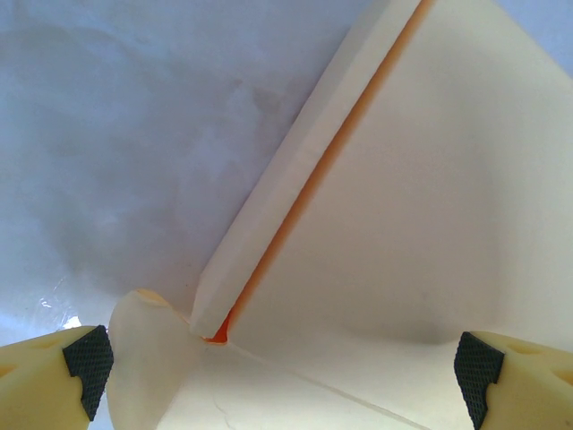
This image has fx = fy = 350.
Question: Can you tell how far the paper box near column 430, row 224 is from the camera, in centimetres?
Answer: 10.6 centimetres.

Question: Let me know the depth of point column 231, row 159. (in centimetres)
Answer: 11.8 centimetres.

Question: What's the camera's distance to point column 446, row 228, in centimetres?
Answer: 10.8 centimetres.

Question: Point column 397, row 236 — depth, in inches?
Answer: 4.1 inches.

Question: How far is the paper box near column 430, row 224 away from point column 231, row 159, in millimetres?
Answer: 66 millimetres.

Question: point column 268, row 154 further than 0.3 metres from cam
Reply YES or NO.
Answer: NO.

